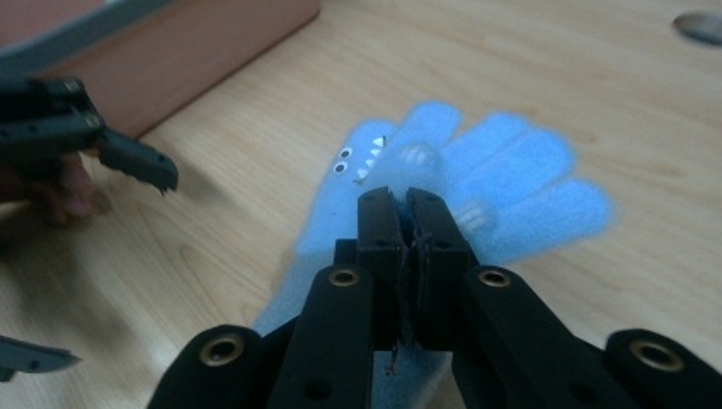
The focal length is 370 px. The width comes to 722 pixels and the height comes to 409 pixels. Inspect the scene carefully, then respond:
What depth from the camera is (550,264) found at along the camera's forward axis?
19.7cm

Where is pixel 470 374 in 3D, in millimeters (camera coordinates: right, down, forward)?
(21, 32, 69)

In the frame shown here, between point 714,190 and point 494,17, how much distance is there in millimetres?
213

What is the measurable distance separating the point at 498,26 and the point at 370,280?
12.75 inches

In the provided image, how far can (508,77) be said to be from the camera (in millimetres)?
284

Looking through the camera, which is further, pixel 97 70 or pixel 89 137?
pixel 97 70

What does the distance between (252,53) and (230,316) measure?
222 millimetres

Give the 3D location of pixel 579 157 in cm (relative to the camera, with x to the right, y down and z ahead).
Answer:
(14.0, -3.0, 23.6)

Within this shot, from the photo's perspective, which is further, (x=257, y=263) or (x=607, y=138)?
(x=607, y=138)

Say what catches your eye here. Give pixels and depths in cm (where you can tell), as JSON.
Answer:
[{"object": "blue glove", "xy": [475, 183]}, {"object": "bench", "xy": [527, 58], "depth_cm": 29.4}]

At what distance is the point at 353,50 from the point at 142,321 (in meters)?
0.254

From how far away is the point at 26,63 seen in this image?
7.84 inches

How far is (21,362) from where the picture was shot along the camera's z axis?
13.9 cm

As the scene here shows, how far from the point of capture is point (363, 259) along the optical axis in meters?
0.079

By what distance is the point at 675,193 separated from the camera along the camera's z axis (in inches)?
8.48

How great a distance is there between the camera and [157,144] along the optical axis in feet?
0.893

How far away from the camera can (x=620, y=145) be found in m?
0.238

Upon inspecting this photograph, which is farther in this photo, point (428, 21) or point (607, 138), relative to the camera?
point (428, 21)
